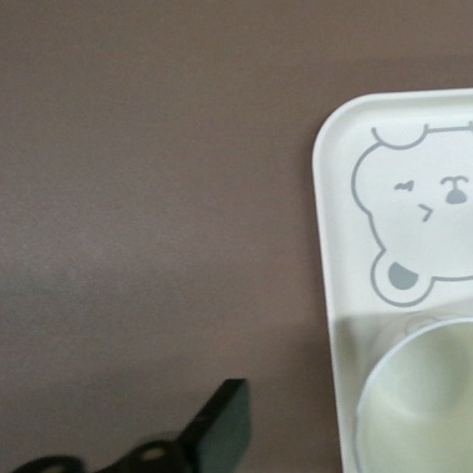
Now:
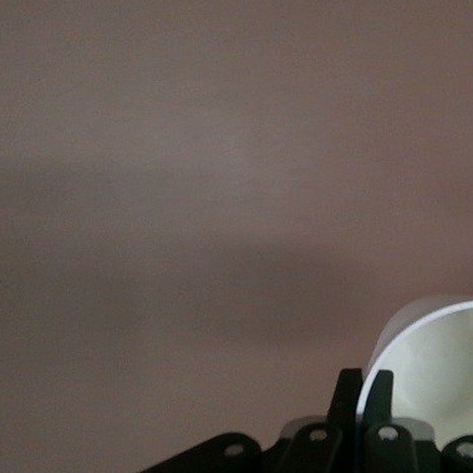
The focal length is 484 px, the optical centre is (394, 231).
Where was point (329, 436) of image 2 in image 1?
on the gripper
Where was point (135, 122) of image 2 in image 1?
out of view
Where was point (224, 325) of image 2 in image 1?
out of view
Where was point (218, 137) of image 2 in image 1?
out of view
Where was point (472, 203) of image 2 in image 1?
[18, 284]
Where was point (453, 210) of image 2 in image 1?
out of view
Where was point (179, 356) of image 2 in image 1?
out of view
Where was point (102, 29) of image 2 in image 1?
out of view
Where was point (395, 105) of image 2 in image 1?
out of view
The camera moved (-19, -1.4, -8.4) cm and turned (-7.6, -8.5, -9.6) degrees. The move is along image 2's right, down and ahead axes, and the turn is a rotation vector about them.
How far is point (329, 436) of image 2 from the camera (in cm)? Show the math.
Same point in image 1: it moves with the camera, so can't triangulate
Depth by eye ~ 11.9 cm
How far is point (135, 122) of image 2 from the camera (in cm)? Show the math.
Same point in image 1: out of view, so can't triangulate
Depth by eye ~ 32.8 cm
